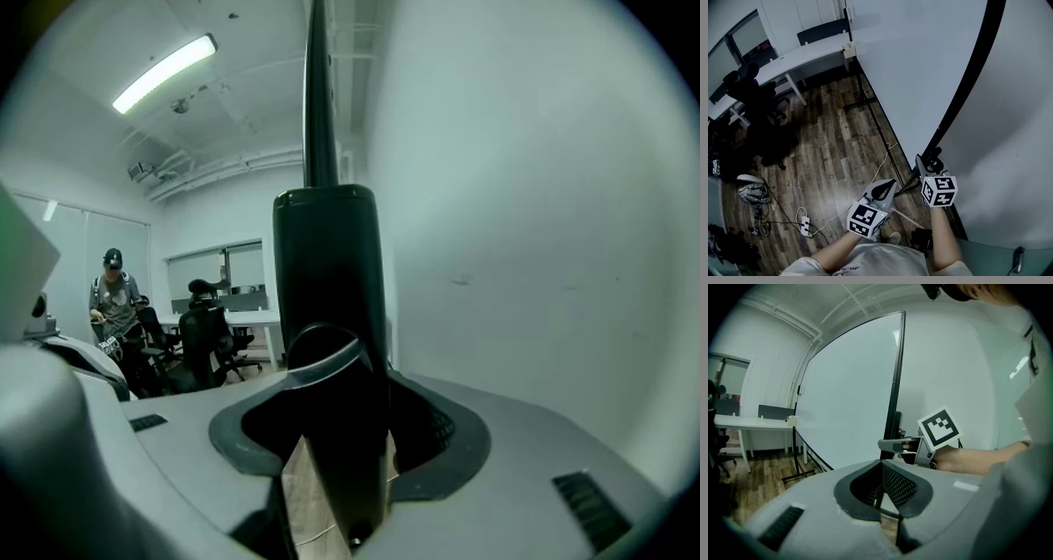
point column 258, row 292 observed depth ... 2.32 m.
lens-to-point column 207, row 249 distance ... 2.32 m.
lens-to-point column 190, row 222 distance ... 2.28 m.
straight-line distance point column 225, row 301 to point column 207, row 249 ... 0.91 m.
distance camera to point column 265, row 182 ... 2.27 m.
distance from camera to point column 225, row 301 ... 2.32 m.
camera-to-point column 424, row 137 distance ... 0.71 m.
